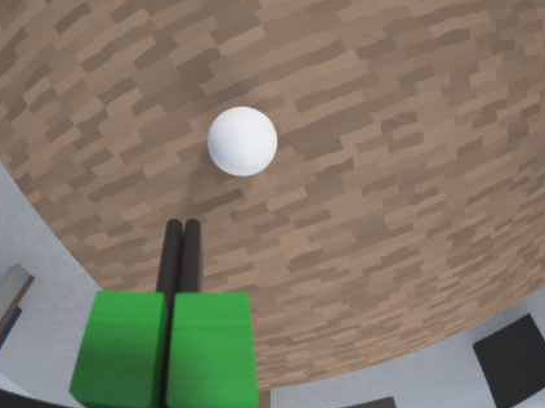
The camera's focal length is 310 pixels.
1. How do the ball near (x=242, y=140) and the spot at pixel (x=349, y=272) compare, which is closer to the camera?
The ball near (x=242, y=140)
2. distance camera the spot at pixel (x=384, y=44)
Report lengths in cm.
16.5 cm
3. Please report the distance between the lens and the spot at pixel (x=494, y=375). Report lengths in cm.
183.1 cm
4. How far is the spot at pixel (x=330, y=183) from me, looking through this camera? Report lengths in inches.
8.5 in
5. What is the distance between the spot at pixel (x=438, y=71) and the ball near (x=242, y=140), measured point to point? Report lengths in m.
0.142 m
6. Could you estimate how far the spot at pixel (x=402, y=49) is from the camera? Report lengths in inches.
6.6 in
